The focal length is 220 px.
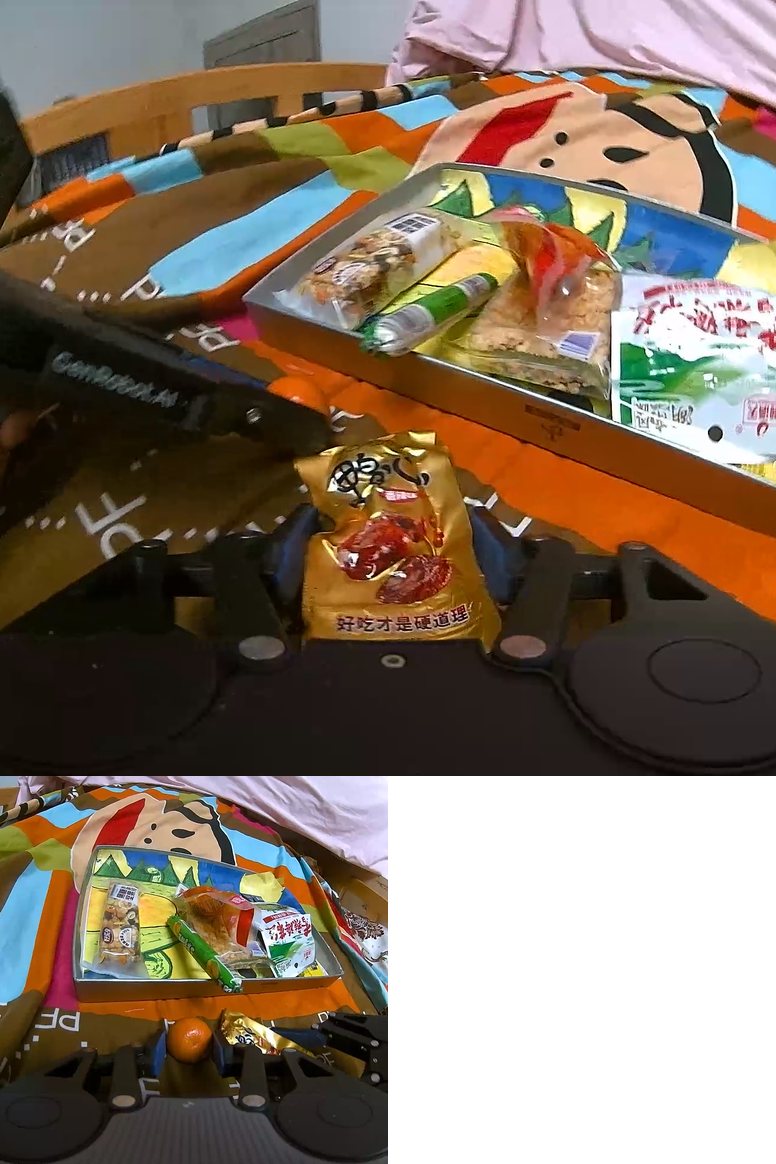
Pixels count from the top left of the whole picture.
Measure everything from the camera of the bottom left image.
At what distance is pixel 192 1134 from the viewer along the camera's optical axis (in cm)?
4.4

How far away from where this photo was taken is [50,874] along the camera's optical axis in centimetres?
22.0

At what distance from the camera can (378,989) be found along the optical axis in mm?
286

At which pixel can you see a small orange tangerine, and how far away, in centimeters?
[190, 1039], 13.5 centimeters

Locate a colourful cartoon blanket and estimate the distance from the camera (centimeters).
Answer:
(23,925), 15.4 centimeters

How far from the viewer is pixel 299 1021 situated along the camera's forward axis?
0.738 feet

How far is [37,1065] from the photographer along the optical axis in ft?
0.323

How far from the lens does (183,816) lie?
38.3 cm

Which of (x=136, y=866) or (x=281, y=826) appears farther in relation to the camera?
(x=281, y=826)

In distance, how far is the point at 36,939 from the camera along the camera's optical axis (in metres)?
0.159

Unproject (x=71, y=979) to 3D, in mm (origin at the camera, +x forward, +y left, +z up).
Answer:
(160, 100, -6)

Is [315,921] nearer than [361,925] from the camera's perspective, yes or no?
Yes

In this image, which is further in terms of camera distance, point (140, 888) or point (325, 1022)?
point (140, 888)

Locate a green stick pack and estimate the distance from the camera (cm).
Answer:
(203, 952), 18.9 cm

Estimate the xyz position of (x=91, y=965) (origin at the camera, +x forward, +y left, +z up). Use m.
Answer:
(0.170, 0.084, 0.005)

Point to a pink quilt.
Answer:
[321, 812]

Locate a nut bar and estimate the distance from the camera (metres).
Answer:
(120,928), 0.189 metres

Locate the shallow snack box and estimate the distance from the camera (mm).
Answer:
[157,989], 175 mm

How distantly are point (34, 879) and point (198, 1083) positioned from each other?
0.271m

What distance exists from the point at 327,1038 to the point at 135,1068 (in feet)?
0.542

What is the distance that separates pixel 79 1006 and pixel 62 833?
294 millimetres

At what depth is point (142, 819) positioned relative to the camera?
341 mm

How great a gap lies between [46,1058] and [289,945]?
0.269 metres
